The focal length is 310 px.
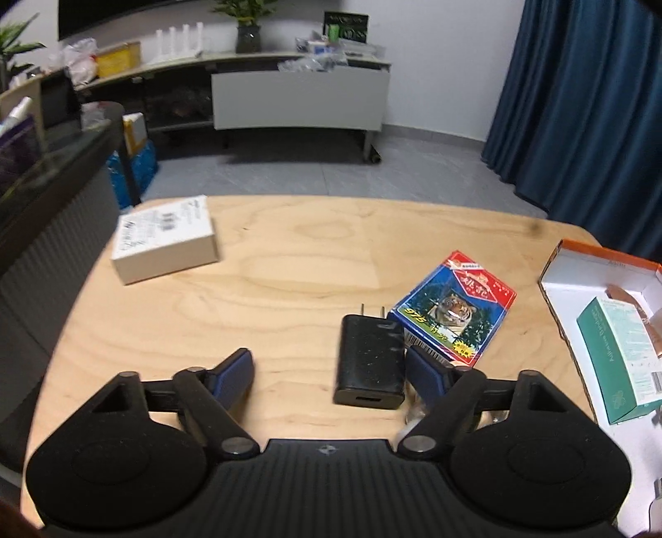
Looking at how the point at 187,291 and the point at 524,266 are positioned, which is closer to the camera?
the point at 187,291

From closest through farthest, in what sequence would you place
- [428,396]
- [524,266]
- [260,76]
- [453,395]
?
[453,395]
[428,396]
[524,266]
[260,76]

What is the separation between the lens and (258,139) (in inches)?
49.78

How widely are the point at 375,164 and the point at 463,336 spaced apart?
1.178 metres

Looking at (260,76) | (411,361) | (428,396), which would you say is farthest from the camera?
(260,76)

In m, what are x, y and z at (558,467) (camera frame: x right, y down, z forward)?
(0.047, 0.038, 0.041)

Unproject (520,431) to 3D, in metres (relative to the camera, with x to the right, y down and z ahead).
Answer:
(0.045, 0.035, 0.056)

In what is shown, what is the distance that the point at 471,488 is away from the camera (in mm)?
43

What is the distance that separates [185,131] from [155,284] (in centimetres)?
134.8

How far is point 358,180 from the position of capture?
1093mm

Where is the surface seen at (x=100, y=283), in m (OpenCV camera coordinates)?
(-0.167, -0.001, 0.179)

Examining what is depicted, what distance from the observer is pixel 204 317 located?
0.575 ft

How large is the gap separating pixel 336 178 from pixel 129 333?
1032 millimetres

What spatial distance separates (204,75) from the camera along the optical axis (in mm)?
864

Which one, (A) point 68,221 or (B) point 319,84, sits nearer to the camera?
(A) point 68,221

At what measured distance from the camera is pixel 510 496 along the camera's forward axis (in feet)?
0.126

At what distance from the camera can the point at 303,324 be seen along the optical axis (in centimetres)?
18.1

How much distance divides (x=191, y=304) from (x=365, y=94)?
1.000m

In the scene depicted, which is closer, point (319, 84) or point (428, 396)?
point (428, 396)

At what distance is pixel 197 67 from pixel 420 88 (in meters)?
1.048

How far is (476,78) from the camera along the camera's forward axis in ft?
3.872

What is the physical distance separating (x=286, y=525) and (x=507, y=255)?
0.277 m

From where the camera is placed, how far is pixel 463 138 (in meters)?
1.465
